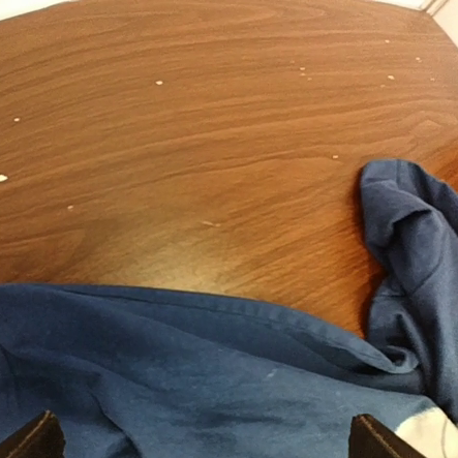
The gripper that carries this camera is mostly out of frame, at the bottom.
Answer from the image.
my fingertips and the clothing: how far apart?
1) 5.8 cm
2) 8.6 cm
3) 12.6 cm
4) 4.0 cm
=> 2
